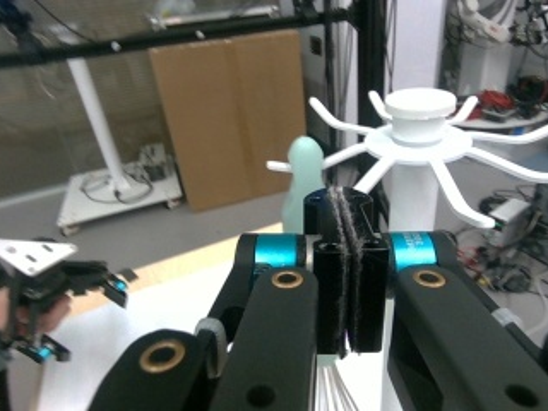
<question>What depth does the camera see pixel (464,307) at? Reply in plain English.</question>
<answer>The depth of pixel (464,307) is 0.2 feet.</answer>
<question>Is it the case that pixel (495,283) lies farther from the camera than pixel (52,228)? (yes/no)</question>
<answer>No.</answer>
<question>Check: pixel (447,220) nearer than 2.9 feet to camera? (yes/no)</question>
<answer>No.</answer>
<question>Estimate the distance from the camera to pixel (153,201). Reply in plain English.</question>
<answer>The camera is separated from pixel (153,201) by 7.1 feet.</answer>
<question>How far away does pixel (432,76) sit from the point where this was shot? Reply in plain English.</question>
<answer>From the lens, pixel (432,76) is about 7.6 feet away.</answer>
<question>Can you estimate how far pixel (464,307) is from pixel (408,76)? Reply in plain English.</question>
<answer>As the crow flies, pixel (408,76) to pixel (464,307) is 8.1 feet.</answer>
